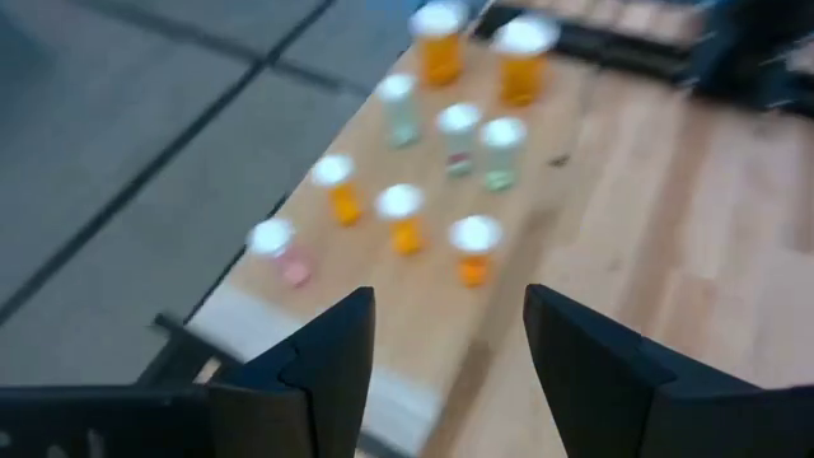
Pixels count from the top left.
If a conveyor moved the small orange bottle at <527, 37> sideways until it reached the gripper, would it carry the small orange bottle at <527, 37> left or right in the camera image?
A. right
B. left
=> B.
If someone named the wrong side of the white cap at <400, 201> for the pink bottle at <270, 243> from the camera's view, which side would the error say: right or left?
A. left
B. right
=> B.
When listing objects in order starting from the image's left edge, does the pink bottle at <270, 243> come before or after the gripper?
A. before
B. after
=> A.
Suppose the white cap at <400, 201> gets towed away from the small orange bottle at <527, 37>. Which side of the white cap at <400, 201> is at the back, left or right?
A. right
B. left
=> A.
